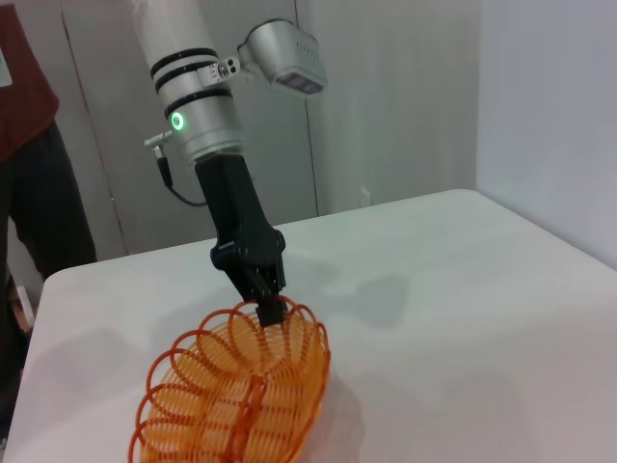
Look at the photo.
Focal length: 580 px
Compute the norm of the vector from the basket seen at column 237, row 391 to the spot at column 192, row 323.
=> About 6.2 inches.
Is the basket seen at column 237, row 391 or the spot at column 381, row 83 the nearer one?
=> The basket seen at column 237, row 391.
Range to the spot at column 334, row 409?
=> About 18.6 inches.
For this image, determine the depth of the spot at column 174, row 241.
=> About 79.3 inches.
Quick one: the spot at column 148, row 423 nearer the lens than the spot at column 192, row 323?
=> Yes.
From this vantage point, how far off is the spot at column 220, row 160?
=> About 16.9 inches.
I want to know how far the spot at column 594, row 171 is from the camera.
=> About 25.1 inches.
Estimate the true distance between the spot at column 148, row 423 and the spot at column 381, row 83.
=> About 37.7 inches.
